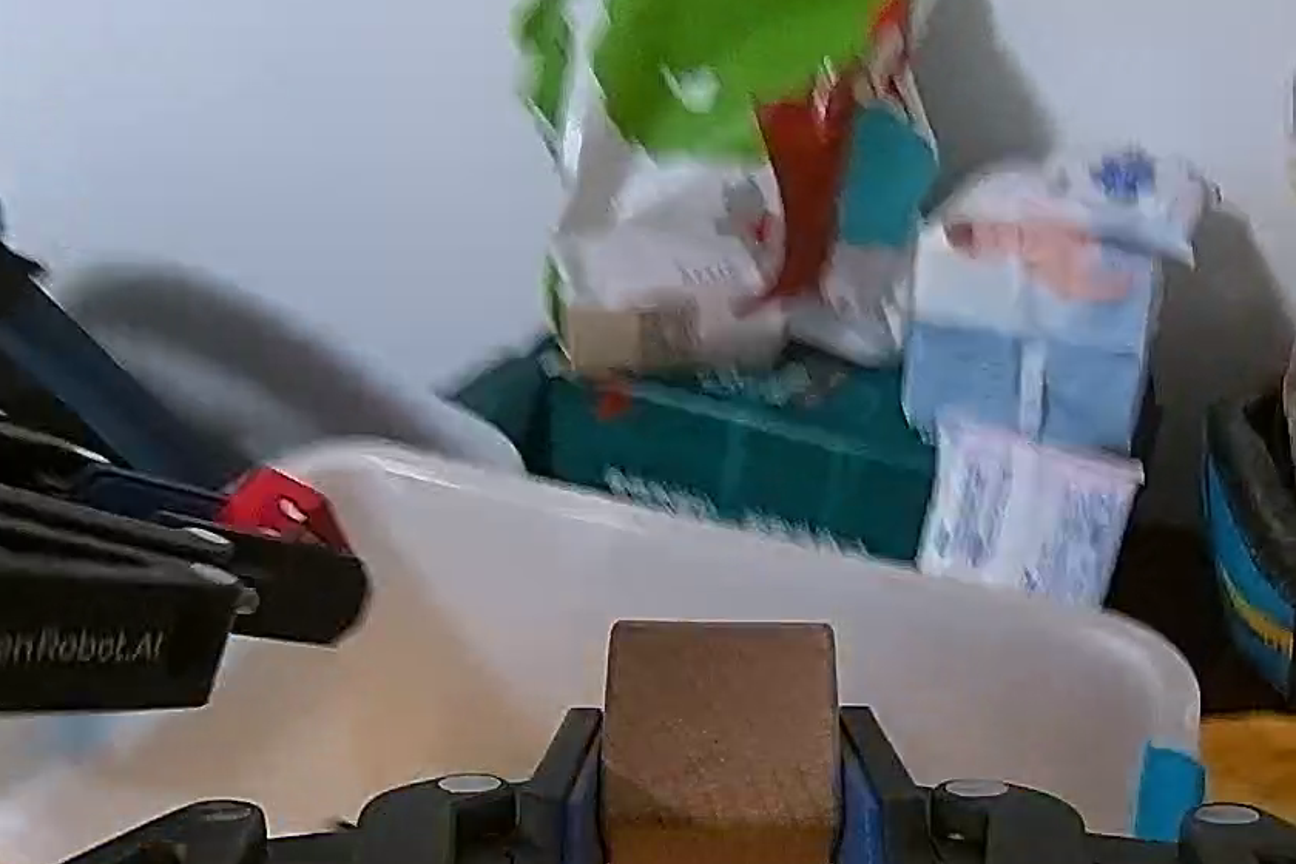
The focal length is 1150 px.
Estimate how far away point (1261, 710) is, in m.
0.44
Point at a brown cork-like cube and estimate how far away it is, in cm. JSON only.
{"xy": [718, 716], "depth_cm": 12.4}
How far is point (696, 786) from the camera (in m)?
0.12
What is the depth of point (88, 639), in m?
0.13
